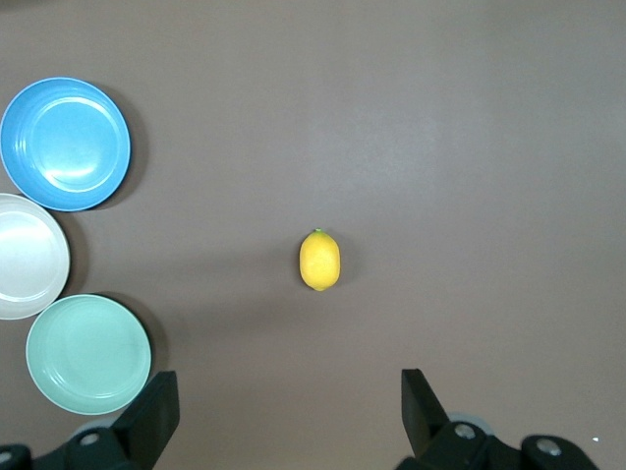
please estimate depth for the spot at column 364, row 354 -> 24.3 inches
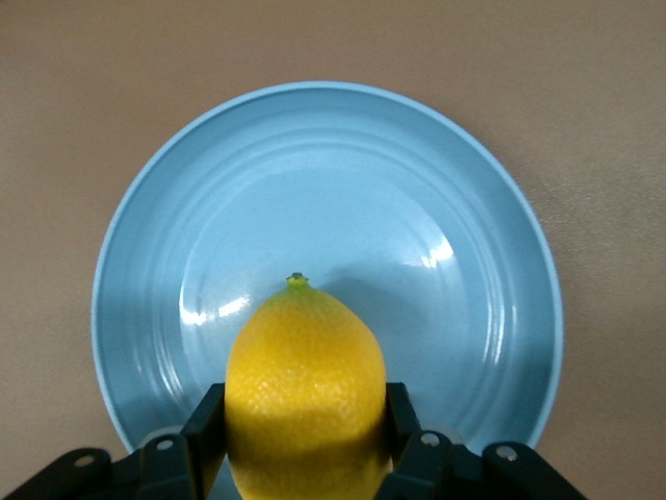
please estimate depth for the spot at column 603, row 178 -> 6.8 inches
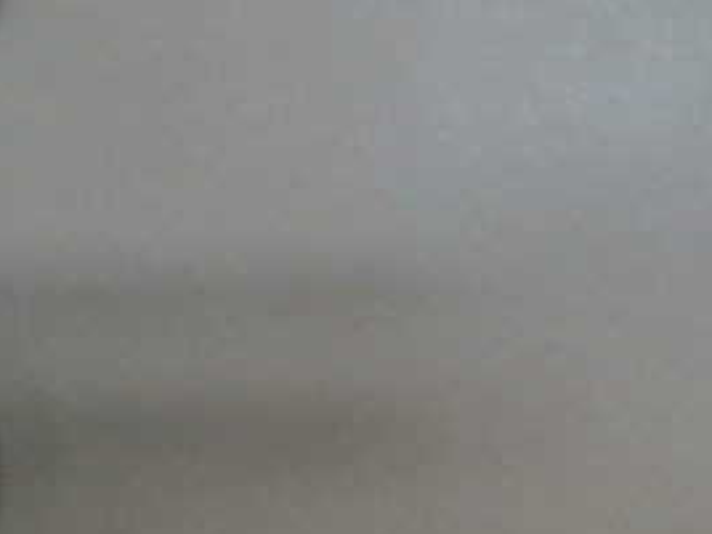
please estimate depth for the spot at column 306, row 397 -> 25.2 inches
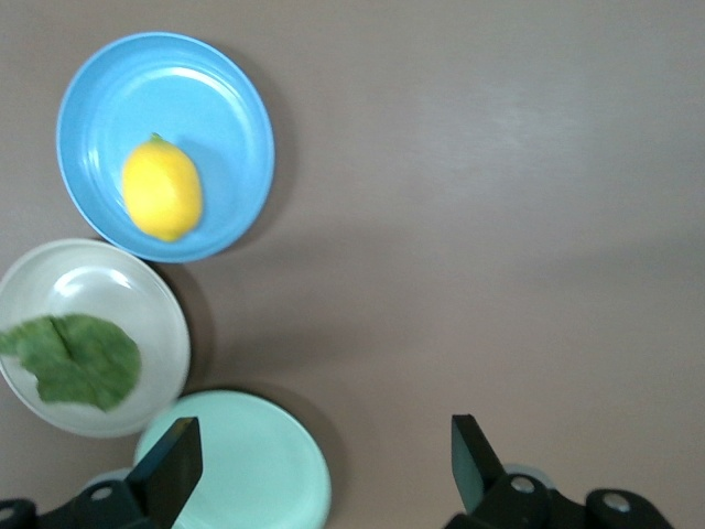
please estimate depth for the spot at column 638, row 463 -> 16.6 inches
